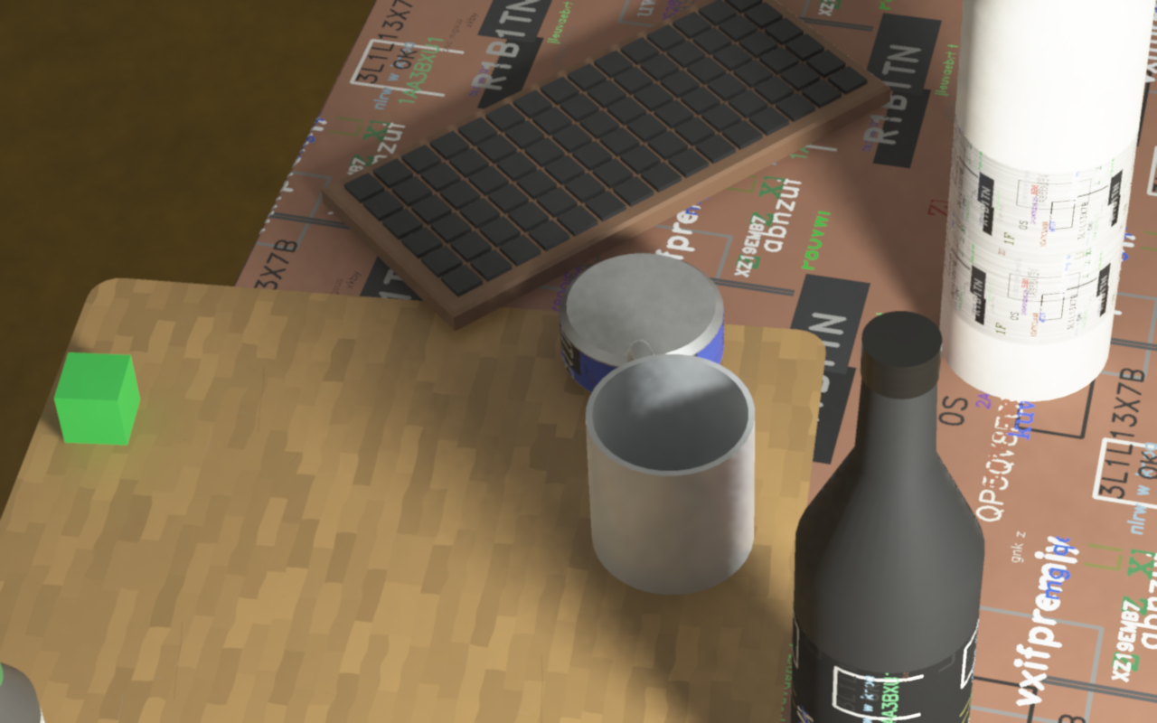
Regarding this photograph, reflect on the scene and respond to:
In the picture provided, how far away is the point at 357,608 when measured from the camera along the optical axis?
1366mm

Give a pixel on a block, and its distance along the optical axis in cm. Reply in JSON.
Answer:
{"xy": [97, 399], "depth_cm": 142.8}

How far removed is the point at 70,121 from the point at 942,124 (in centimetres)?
144.5

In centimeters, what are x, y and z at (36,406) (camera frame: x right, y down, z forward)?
(-49.1, 4.1, 257.0)

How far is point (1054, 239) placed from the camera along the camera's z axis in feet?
4.489

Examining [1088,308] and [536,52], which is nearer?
[1088,308]

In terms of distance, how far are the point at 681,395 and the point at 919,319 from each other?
1.065ft

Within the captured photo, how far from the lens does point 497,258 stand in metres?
1.513

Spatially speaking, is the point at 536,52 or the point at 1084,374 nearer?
the point at 1084,374

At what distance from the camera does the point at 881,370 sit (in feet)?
3.447

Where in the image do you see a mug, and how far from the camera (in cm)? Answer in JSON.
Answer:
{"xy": [671, 509], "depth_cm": 132.2}

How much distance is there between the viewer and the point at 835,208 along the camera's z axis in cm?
155.7

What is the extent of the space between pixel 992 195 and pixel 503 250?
0.936 ft

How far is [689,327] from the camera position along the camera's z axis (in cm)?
144.4

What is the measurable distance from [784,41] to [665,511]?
1.346ft

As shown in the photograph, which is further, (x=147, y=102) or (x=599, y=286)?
(x=147, y=102)

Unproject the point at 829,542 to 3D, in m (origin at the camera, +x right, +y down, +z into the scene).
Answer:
(0.099, 0.071, 1.114)

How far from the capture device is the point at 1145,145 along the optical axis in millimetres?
1584

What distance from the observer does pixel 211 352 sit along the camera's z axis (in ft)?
4.906
